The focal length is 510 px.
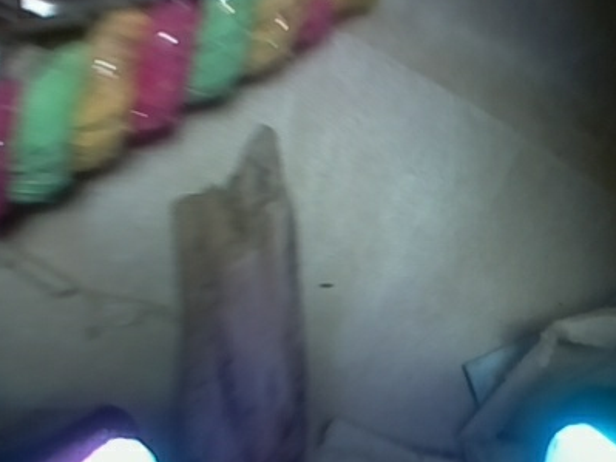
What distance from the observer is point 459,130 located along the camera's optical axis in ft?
0.307

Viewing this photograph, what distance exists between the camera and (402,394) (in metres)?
0.092

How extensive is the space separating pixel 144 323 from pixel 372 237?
43mm

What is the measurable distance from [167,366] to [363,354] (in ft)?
0.114

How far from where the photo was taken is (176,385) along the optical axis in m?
0.087

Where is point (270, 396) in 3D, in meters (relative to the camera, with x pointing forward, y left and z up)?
(0.081, 0.006, -0.027)

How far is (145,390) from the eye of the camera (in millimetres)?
87

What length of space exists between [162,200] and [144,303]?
0.018 meters

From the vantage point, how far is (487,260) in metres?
0.094

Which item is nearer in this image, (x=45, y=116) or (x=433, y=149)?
(x=45, y=116)

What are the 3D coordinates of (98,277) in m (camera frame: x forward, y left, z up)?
(0.087, 0.036, -0.008)

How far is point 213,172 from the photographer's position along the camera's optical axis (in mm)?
89

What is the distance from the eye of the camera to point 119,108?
0.247 ft

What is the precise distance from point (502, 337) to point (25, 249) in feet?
0.283

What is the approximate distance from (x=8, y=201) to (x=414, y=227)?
6.6 cm

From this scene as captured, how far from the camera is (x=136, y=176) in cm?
8.8

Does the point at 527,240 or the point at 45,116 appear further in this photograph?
the point at 527,240

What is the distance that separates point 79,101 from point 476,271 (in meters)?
0.072

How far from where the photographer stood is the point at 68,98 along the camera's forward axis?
0.073 meters

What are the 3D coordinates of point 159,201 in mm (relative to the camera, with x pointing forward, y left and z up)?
(88, 25, 5)
